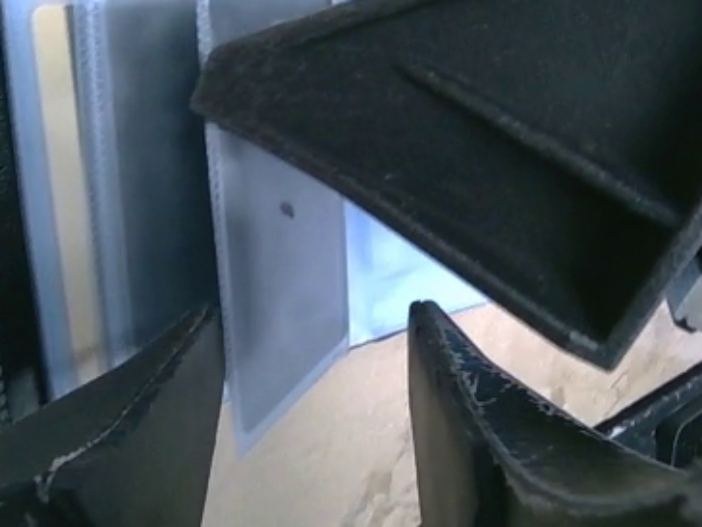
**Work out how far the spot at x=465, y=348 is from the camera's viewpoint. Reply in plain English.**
0.117 m.

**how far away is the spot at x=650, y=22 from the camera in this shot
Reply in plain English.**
That's 0.101 m.

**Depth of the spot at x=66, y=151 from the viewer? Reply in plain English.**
0.144 m.

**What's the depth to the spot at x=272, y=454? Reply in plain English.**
0.209 m from the camera.

